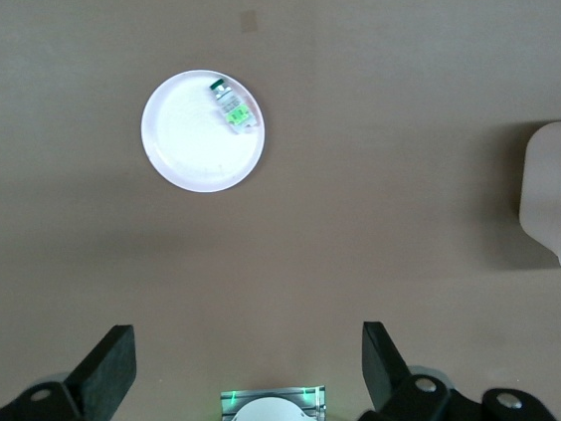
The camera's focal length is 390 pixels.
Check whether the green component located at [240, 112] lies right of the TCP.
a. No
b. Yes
a. No

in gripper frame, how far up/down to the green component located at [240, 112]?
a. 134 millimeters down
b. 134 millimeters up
b. 134 millimeters up

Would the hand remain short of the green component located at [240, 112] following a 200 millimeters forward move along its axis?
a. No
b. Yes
b. Yes

